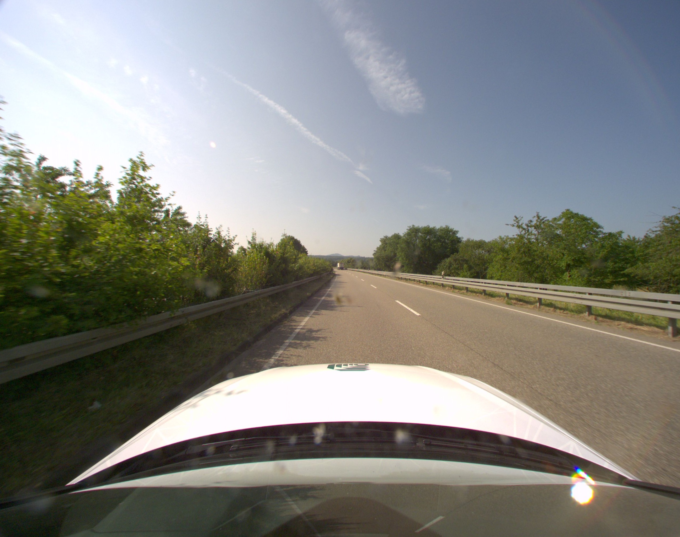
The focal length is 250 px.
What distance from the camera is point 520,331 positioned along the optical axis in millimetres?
6064

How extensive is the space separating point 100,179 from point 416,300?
1169 cm

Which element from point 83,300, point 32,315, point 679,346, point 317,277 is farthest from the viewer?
point 317,277

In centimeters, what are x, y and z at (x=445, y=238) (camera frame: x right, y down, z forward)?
(2799, -791, 7091)

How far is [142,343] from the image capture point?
12.9 feet

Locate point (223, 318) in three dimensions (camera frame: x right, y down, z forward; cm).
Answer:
(-302, 126, 634)

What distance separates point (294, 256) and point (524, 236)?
3075 centimetres

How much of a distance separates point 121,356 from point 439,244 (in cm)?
7319

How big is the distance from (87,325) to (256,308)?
18.6 feet

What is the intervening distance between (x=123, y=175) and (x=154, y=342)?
8.43ft

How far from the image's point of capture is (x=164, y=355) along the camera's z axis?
3933mm

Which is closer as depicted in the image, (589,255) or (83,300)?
(83,300)

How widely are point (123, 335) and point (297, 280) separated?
11551mm

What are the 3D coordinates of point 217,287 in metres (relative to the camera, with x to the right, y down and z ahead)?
(-2.92, 0.47, 5.83)

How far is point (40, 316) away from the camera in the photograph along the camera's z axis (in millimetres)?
2163

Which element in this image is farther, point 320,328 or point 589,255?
point 589,255

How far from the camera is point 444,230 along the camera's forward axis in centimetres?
7390

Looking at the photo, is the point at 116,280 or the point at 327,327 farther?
the point at 327,327

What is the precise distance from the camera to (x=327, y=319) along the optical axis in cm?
792

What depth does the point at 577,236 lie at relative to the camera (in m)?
30.0

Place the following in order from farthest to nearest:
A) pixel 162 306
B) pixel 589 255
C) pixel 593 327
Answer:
pixel 589 255 > pixel 593 327 > pixel 162 306

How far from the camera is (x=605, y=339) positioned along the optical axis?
17.5 ft

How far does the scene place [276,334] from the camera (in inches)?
241
